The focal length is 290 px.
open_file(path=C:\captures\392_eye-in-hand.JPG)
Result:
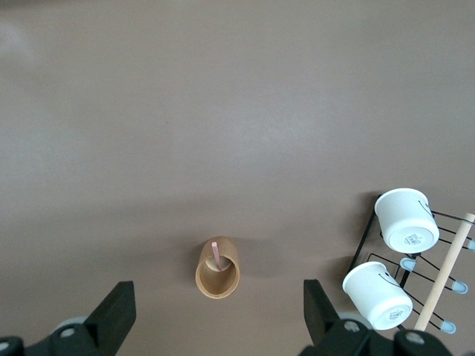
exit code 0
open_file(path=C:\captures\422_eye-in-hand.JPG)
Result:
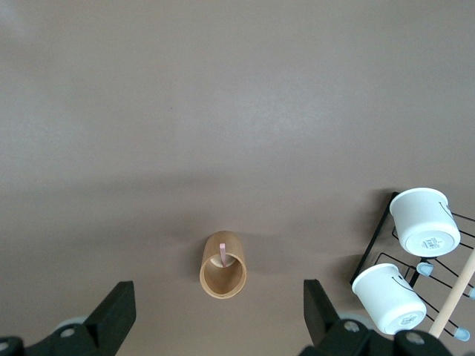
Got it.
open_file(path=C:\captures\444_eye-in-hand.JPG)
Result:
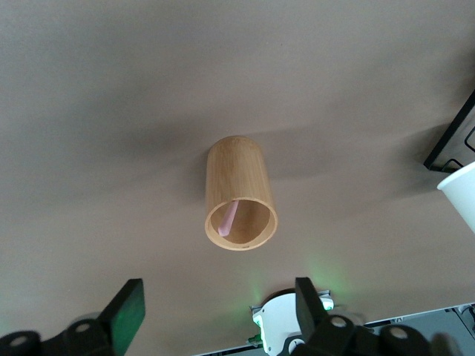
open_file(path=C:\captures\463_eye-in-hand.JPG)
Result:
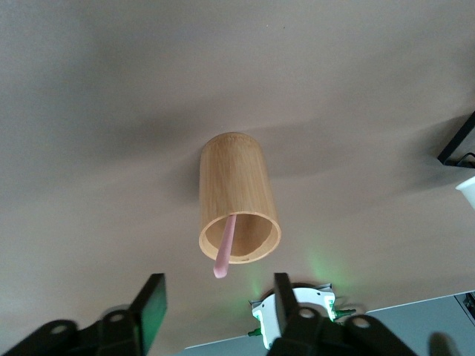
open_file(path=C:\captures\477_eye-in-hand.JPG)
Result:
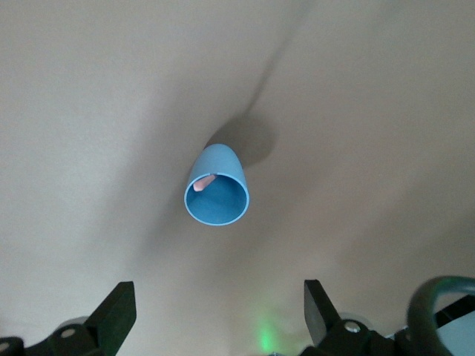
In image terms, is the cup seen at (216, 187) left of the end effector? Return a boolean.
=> True
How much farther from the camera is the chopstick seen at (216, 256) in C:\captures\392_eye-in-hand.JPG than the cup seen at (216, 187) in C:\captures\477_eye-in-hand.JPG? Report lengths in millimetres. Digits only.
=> 97
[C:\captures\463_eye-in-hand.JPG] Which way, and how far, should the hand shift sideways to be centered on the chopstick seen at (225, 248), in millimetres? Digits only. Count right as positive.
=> +2
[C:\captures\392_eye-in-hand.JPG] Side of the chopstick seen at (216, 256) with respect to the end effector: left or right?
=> left
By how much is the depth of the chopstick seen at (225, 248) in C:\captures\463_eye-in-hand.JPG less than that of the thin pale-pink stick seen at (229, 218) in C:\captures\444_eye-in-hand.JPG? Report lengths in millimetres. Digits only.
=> 157
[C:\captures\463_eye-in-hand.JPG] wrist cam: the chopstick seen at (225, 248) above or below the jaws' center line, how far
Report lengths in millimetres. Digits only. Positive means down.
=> -12
